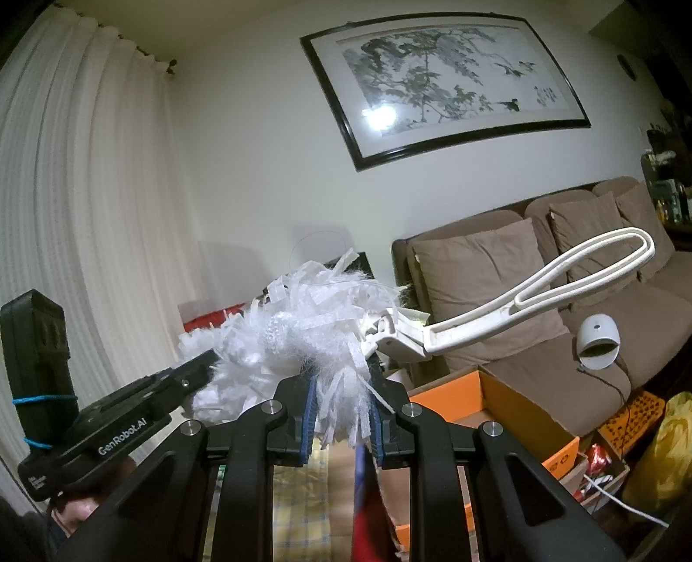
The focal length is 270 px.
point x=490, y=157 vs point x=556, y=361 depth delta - 48.4cm
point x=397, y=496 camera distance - 30.6cm
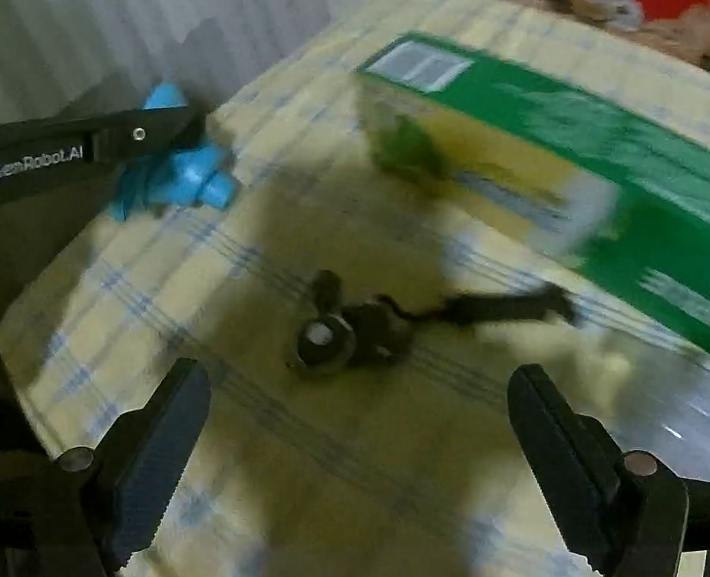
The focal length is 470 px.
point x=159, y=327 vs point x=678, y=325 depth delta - 5.3cm
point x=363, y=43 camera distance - 28.3cm
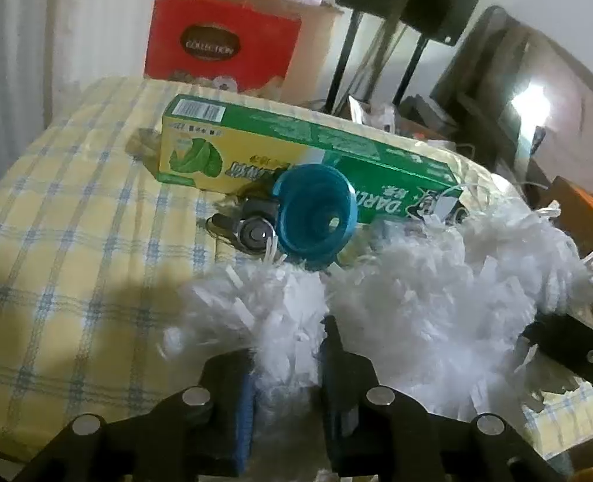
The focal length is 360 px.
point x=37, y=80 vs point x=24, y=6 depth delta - 7.7cm
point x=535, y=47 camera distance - 80.0cm
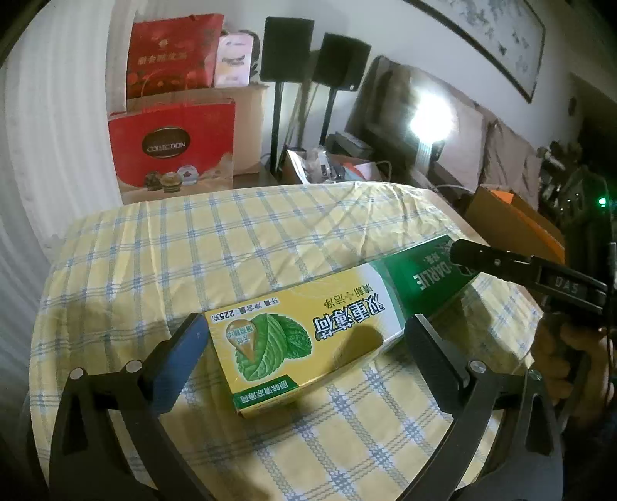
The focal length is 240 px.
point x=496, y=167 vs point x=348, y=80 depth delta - 31.6cm
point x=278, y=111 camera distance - 72.8cm
